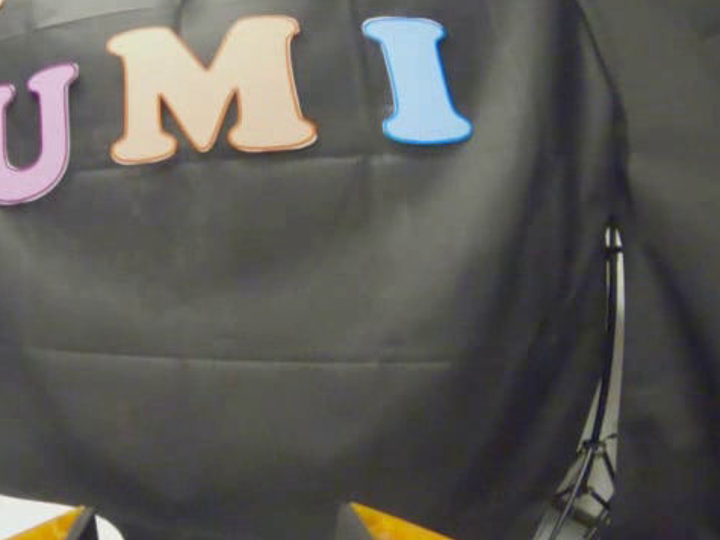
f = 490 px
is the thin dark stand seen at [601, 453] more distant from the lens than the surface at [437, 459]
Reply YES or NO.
YES

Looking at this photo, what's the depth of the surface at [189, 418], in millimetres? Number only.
757

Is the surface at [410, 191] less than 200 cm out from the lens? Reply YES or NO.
YES

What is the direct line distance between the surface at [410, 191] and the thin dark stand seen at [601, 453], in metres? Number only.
0.825

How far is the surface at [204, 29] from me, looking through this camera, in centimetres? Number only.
82.0

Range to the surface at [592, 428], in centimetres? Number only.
99.3

